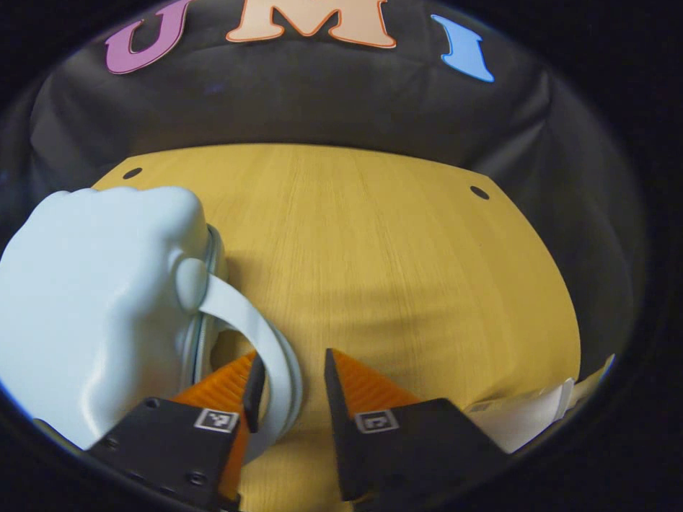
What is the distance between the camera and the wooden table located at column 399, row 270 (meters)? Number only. 0.287
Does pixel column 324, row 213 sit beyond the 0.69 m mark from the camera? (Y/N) N
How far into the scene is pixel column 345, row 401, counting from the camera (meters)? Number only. 0.086
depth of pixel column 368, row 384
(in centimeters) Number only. 10.4
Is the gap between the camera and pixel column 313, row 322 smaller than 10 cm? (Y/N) N
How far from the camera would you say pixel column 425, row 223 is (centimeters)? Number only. 36.0
